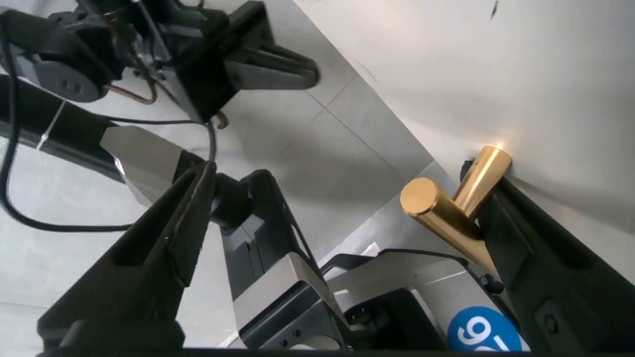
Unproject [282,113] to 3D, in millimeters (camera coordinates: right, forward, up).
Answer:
(-69, 640, 128)

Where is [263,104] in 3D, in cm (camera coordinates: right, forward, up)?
(-10.2, 61.6, 14.0)

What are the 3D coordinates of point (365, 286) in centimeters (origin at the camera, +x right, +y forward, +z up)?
(9.2, 61.6, -20.6)

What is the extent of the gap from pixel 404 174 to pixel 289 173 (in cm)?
30.6

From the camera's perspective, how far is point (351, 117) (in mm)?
692

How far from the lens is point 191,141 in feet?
2.058

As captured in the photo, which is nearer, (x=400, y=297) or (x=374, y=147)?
(x=400, y=297)

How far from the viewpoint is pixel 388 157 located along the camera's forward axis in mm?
791

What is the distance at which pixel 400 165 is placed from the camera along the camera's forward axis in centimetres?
81.7

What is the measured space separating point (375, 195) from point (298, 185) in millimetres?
223

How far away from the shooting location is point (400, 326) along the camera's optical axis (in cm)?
53.6

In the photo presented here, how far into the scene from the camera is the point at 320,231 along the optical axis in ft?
2.991

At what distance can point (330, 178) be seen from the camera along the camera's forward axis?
31.07 inches

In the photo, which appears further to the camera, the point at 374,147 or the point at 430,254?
the point at 374,147

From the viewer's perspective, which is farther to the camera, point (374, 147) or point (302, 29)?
point (374, 147)

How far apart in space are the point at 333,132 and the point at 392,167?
0.203m

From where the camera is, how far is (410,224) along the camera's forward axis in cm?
83.5

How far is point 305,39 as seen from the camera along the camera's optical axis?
1.829ft

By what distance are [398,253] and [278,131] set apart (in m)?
0.335

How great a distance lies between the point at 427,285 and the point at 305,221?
41.1cm

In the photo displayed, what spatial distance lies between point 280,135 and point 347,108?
151 millimetres
